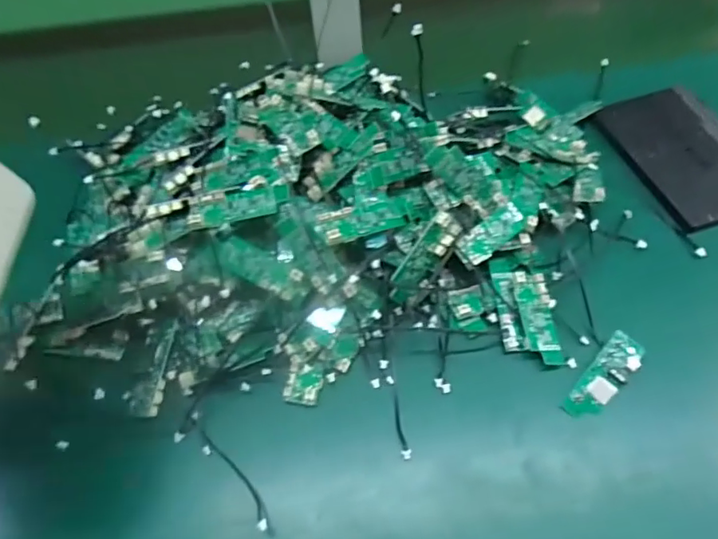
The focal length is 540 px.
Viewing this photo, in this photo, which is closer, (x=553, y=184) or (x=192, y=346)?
(x=192, y=346)

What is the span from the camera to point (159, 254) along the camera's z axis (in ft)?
1.220

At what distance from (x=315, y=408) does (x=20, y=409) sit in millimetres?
221

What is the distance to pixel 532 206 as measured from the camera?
419 mm

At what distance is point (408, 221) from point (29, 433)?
0.320 m

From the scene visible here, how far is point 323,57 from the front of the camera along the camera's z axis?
1.500 feet

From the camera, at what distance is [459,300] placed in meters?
0.398

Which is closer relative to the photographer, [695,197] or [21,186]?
[21,186]

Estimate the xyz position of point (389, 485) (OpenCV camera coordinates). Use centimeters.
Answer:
(2.0, 13.8, 34.3)

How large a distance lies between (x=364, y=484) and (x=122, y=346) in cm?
20.3

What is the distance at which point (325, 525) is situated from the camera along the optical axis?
33.4cm

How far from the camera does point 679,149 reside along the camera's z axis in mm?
469

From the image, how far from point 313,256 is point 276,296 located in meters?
0.039

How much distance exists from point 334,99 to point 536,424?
0.283 meters

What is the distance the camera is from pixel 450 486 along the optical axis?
34.0 cm

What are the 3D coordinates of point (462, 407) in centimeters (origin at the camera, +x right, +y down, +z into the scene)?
(7.0, 9.4, 36.7)

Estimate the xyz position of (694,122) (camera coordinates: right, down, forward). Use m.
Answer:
(0.304, -0.133, 0.488)

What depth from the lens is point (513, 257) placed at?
1.369 feet

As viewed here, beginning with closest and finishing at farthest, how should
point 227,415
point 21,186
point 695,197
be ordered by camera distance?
point 21,186, point 227,415, point 695,197

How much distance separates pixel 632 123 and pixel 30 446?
56.5cm

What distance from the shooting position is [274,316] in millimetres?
395

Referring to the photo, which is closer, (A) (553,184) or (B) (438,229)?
(B) (438,229)

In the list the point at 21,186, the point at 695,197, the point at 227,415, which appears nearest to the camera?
the point at 21,186
